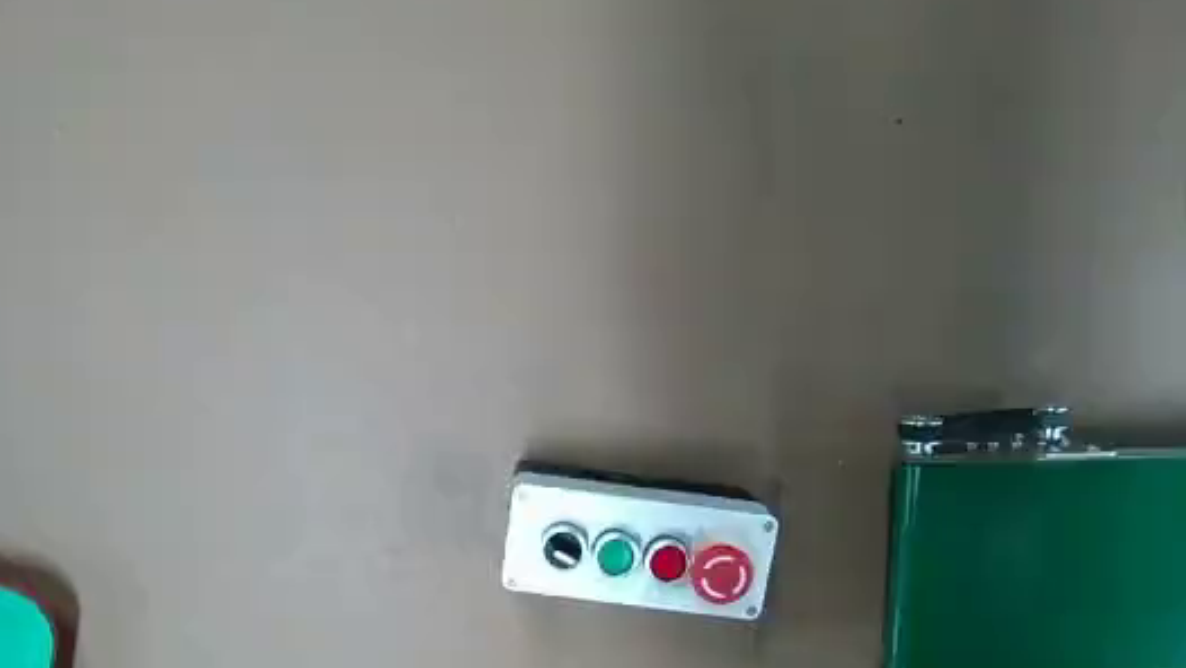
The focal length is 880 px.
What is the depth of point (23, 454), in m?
0.612
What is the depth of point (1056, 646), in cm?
57.7
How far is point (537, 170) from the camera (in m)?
0.575
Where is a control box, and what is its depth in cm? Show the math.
Position in the image: (616, 540)
Edge pixels: (508, 526), (772, 559)
Apparent span = sqrt((772 - 508)^2 + (559 - 526)^2) = 266 px
Physical span: about 17.0 cm
Distance = focal length * physical span / apparent span = 880 * 17.0 / 266 = 56.2 cm
